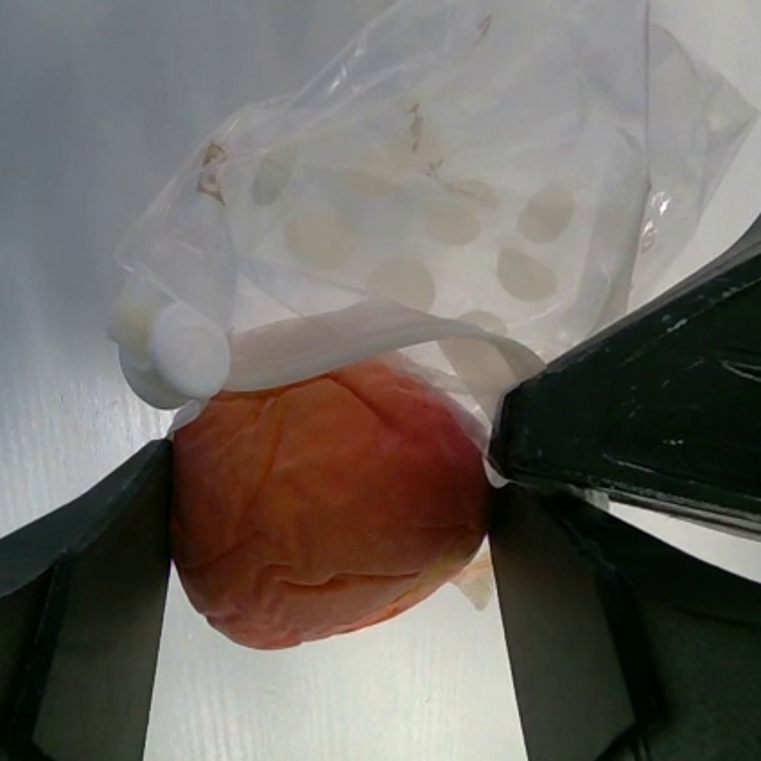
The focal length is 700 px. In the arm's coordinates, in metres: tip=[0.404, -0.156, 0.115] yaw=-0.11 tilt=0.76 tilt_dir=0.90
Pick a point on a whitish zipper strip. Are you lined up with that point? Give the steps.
Whitish zipper strip: pixel (365, 340)
Going straight down, the gripper lands at: (340, 463)
Offset right in the image ≈ -0.005 m, after correcting for the viewing angle (in raw pixels, the point is right of the landing spot)
Offset up in the image ≈ 0.031 m
Image right, in the arm's axes = (cos(yaw), sin(yaw)) = (cos(-0.11), sin(-0.11)) = (0.994, -0.110)
Image up, in the arm's axes = (-sin(yaw), cos(yaw)) = (0.110, 0.994)
Move = offset right · image right + offset up · image up = -0.005 · (0.994, -0.110) + 0.031 · (0.110, 0.994) = (-0.002, 0.031) m
New position = tip + move = (0.404, -0.156) + (-0.002, 0.031) = (0.402, -0.125) m
Distance to move = √((-0.002)² + 0.031²) = 0.031 m
Lined up (within 0.02 m)? 0.031 ≥ 0.02, so no
